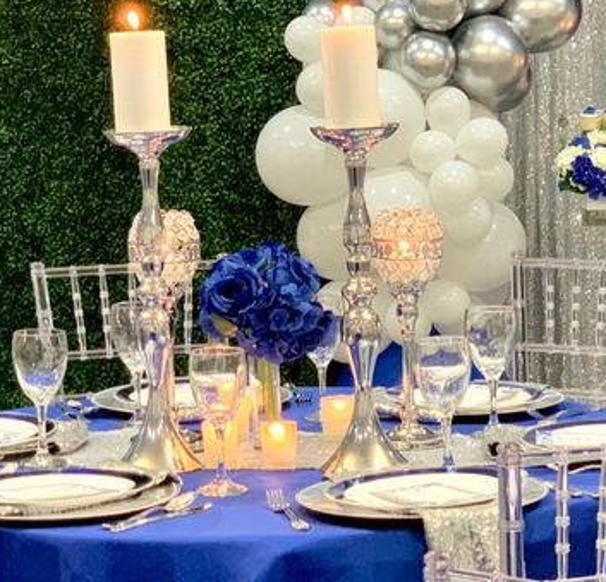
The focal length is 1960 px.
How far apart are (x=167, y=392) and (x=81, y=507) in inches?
16.5

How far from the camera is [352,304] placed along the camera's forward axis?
3.01 m

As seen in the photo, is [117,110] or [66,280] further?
[66,280]

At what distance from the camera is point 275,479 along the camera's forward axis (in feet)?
10.0

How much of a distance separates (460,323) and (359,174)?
10.6 ft

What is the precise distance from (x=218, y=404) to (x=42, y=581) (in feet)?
1.34

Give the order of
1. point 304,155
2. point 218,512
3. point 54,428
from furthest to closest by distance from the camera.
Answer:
point 304,155 > point 54,428 > point 218,512

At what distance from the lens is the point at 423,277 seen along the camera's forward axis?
10.2 ft

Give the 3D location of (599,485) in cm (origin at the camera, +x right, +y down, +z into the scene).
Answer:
(43, 28, 284)

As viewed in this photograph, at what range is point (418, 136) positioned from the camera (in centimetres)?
604

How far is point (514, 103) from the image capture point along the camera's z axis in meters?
6.29

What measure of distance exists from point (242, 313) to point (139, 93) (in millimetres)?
374

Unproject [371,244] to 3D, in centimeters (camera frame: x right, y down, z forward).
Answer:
(11, -7, 305)

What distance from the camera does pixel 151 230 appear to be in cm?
310

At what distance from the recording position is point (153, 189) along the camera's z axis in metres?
3.08

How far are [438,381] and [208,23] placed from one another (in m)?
3.66

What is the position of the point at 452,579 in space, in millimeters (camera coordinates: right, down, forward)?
(153, 296, 2015)

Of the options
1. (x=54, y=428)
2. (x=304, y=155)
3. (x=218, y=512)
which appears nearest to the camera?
(x=218, y=512)

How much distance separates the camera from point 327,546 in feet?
8.77

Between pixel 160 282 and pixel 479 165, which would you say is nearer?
pixel 160 282

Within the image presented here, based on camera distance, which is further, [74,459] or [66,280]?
[66,280]

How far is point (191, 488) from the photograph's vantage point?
2.99 meters

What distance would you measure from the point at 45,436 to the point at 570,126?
12.8 ft
